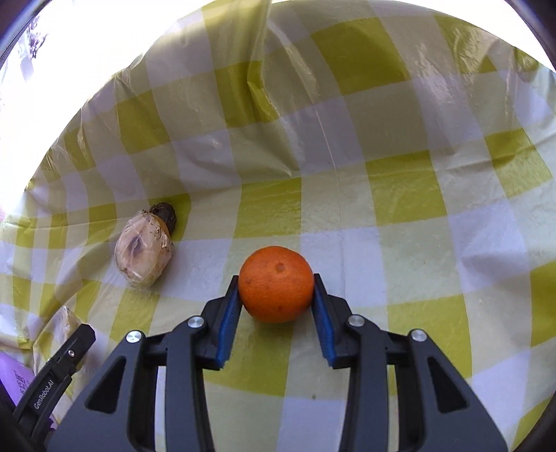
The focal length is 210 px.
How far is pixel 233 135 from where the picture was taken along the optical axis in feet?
0.551

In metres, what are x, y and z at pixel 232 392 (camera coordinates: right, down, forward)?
(-0.028, 0.103, 0.105)

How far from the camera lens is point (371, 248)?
139 mm

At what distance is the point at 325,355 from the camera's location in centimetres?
7.4

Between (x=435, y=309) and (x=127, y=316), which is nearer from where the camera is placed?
(x=435, y=309)

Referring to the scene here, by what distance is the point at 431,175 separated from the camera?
12.9 centimetres

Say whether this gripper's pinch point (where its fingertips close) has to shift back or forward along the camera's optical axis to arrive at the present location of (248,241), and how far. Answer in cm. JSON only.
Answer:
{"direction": "forward", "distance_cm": 4.8}

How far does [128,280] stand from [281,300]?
0.151m

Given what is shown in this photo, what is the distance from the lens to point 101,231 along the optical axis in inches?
8.90

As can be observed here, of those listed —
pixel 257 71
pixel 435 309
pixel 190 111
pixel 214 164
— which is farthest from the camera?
pixel 214 164

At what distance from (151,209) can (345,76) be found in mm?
229

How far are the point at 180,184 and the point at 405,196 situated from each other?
20.1 centimetres

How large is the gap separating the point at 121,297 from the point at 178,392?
0.639 feet

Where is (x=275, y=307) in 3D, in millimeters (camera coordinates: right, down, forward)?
(-1, 38, 99)

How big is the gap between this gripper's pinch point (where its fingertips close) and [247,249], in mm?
54

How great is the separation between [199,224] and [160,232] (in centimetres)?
4.1

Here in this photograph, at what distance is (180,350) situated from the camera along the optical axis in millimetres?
61

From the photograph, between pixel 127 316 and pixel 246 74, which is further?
pixel 127 316

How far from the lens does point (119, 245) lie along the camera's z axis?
0.168 m

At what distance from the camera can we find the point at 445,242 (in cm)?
11.2

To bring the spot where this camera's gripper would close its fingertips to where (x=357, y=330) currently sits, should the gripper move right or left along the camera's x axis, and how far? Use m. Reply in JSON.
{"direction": "right", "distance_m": 0.029}

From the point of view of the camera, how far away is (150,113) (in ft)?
0.481

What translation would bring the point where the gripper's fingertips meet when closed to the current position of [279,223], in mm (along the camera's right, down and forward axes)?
(1, -41, 48)

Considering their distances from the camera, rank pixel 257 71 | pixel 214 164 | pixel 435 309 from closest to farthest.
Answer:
pixel 435 309 < pixel 257 71 < pixel 214 164

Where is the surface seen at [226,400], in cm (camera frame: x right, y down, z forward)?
(-3.2, 10.9, 10.2)

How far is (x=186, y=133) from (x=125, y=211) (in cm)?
13.7

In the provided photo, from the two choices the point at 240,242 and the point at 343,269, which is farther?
the point at 240,242
